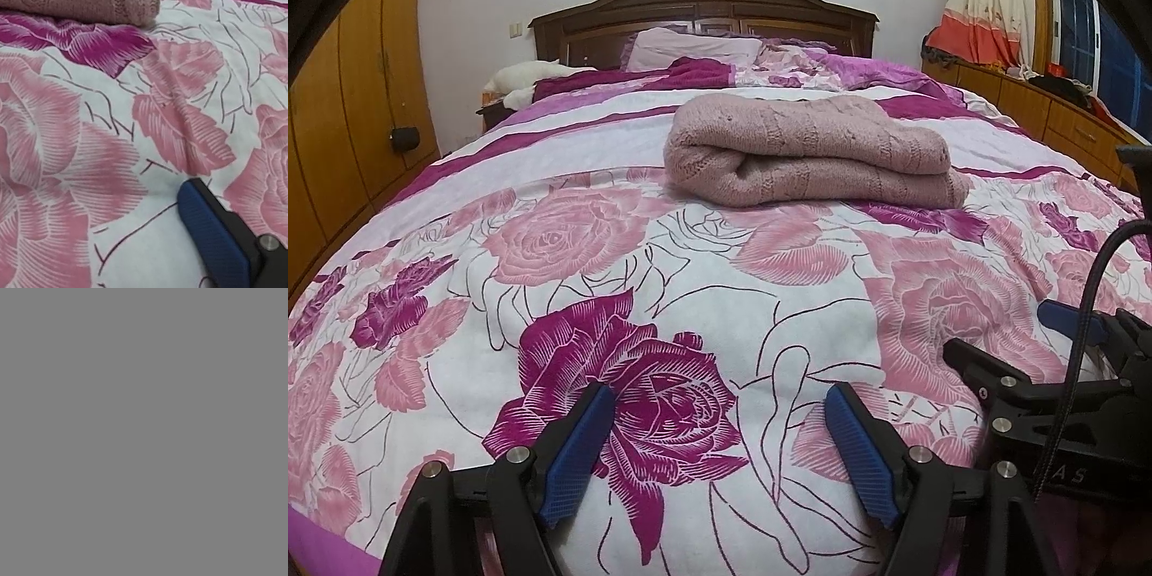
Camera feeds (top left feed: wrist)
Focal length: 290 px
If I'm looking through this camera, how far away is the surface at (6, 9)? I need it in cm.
14.8 cm
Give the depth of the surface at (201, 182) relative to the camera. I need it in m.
0.105 m
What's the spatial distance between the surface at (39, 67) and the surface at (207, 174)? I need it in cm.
9.0 cm
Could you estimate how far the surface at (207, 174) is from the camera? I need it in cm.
11.6 cm
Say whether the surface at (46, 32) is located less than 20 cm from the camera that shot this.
yep
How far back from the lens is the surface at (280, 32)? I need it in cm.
21.0 cm
